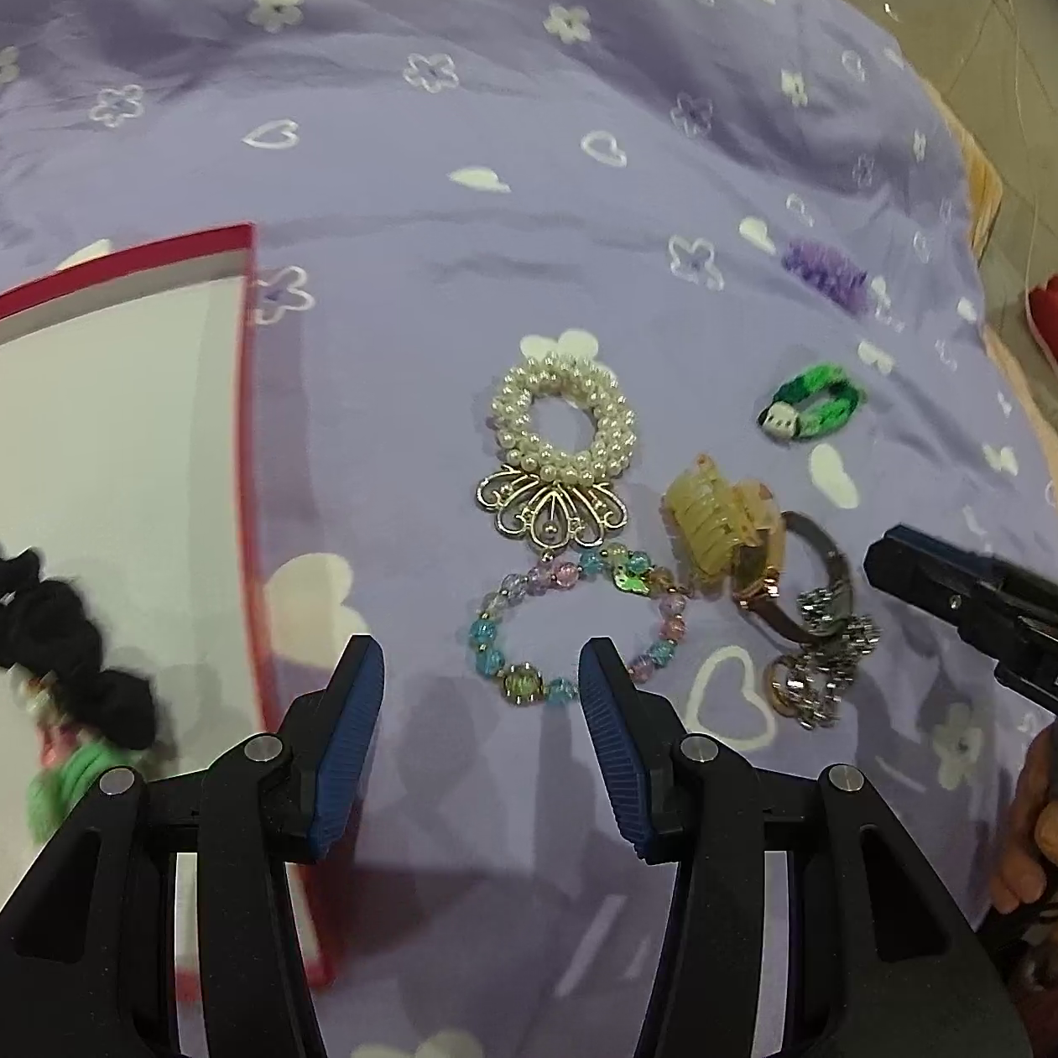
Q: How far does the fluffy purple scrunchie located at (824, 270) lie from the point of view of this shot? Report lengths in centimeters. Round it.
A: About 29 cm from the camera.
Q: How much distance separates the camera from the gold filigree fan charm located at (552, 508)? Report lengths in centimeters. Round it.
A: The gold filigree fan charm located at (552, 508) sits about 18 cm away.
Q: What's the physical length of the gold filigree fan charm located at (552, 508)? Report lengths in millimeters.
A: Looks like 53 mm.
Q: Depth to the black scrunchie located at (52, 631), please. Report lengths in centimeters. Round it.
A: About 11 cm.
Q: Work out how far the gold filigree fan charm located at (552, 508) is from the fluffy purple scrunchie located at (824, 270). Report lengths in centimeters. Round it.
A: About 32 cm.
